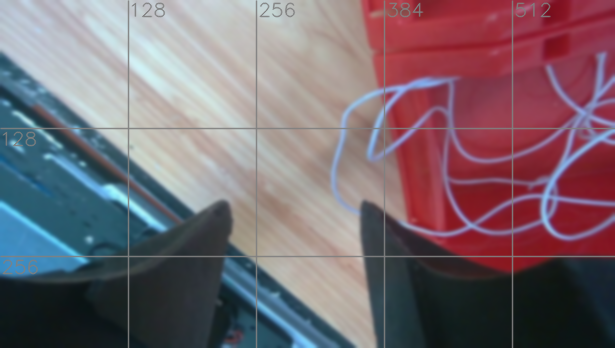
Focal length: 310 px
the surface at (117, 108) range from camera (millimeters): 232
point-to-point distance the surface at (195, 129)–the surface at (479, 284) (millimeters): 217
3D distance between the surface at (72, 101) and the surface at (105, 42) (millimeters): 63
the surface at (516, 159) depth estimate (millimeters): 191
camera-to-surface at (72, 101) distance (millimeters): 237
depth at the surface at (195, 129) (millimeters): 229
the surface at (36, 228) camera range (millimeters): 319
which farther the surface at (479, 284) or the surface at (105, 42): surface at (105, 42)
